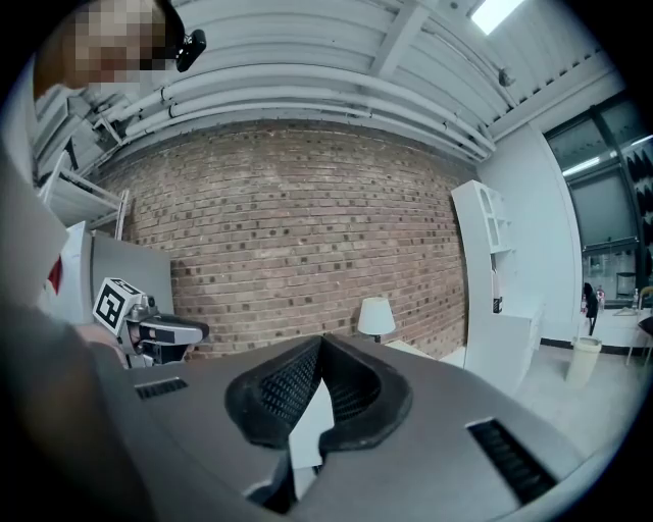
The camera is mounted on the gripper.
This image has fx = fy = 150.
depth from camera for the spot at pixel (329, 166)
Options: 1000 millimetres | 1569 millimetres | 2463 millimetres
1000 millimetres
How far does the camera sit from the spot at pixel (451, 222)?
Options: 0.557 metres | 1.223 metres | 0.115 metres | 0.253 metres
1.223 metres
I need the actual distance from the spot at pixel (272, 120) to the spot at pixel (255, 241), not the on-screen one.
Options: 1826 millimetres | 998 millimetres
998 millimetres
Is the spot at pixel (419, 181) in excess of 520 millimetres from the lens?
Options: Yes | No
Yes
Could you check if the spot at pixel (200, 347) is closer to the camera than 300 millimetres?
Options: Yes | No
No
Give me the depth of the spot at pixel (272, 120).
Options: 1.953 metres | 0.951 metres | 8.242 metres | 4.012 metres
0.951 metres
